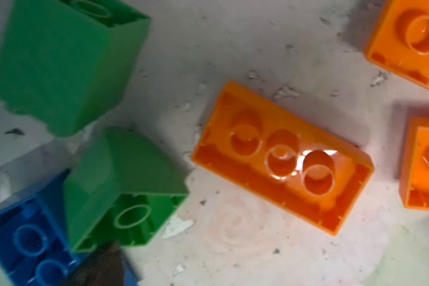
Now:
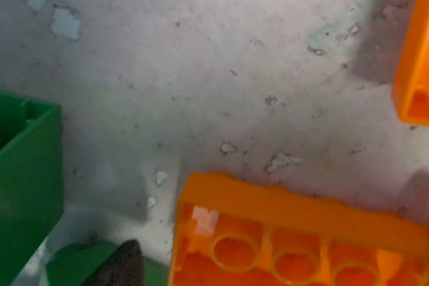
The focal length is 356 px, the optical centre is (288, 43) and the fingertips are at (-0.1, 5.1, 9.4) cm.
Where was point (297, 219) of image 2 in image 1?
[290, 125]
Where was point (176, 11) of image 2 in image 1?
out of view
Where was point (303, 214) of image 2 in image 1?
[295, 123]
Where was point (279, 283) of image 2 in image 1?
[265, 175]
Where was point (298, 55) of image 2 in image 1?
[313, 21]
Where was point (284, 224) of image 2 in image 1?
[281, 127]
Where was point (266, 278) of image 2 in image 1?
[256, 172]
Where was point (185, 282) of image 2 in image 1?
[203, 159]
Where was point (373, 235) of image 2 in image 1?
[336, 147]
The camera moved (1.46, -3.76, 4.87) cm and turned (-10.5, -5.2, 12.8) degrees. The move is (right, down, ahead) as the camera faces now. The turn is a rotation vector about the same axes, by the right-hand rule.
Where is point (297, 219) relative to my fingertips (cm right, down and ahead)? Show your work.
Same point in image 1: (290, 125)
Lens distortion: small
Corrected for the turn = (290, 125) rotated by (10.5, 5.2, -12.8) degrees = (332, 53)
Shift in y = 53 − 219 = -166 px
Pixels from centre = 53 − 43 = 10 px
Depth = (focal length × move down − pixels from centre × move ahead) ÷ shift = (356 × (-3.76) − 10 × 4.87) ÷ (-166) = (-1338.56 − 48.7) ÷ (-166) = -1387.26 ÷ (-166) = 8.4 cm
Right of the camera ≈ 0.2 cm
Down from the camera ≈ 3.9 cm
Offset = (right, down, depth) − fingertips = (0.2, 3.9, 8.4) − (-0.1, 5.1, 9.4) = (0.3, -1.2, -1.0) cm
If I closed now, would that point be between the fingertips? maybe
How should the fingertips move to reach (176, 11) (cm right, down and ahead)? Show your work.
Same point in image 1: out of view, so can't triangulate
Depth by eye ≈ 7.9 cm
Right of the camera = (x − centre x) × depth ÷ focal length = (176 − 288) × 7.9 ÷ 356 = -2.5 cm
Down from the camera = (y − centre y) × depth ÷ focal length = (11 − 43) × 7.9 ÷ 356 = -0.7 cm
Offset = (right, down, depth) − fingertips = (-2.5, -0.7, 7.9) − (-0.1, 5.1, 9.4) = (-2.4, -5.8, -1.5) cm
If I closed now, would that point be between the fingertips? no
